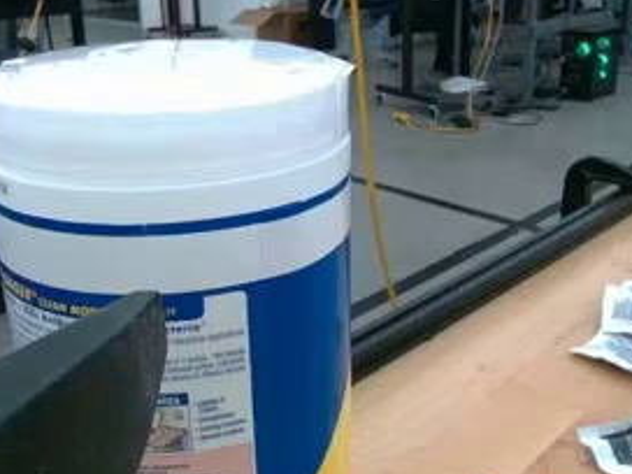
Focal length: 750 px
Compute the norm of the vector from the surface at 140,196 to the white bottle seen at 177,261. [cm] About 1.8 cm.
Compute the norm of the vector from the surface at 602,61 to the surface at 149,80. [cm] About 512.2 cm.
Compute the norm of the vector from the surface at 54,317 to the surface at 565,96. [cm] About 509.0 cm.
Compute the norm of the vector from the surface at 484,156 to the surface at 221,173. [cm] About 359.9 cm.
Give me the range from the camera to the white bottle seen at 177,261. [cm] About 18.6 cm.
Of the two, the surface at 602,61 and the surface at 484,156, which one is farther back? The surface at 602,61.
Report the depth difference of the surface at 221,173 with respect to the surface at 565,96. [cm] About -470.2 cm.
